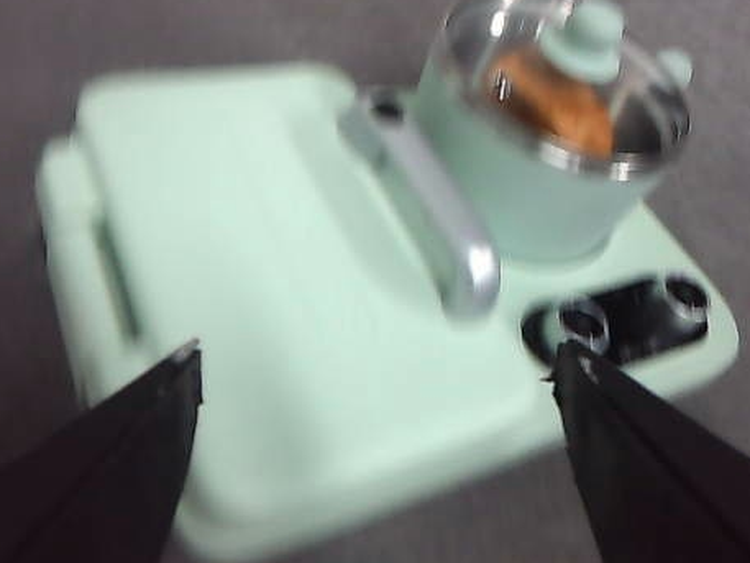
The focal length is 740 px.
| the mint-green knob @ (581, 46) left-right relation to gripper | Right |
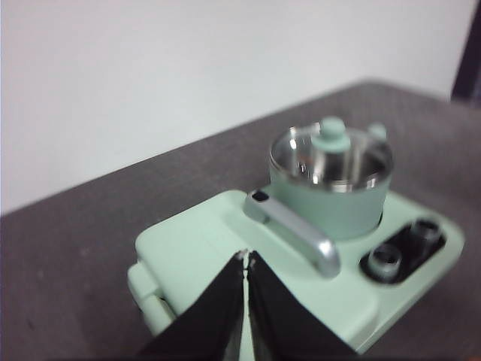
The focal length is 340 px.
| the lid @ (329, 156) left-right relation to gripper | Right |
